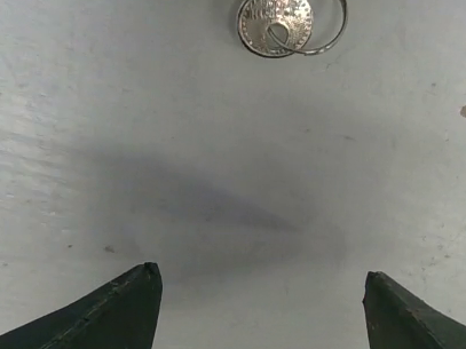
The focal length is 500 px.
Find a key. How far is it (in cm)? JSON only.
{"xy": [277, 9], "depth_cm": 13.4}
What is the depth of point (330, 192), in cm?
16.2
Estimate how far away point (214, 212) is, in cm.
15.8
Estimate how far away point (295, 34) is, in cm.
13.8
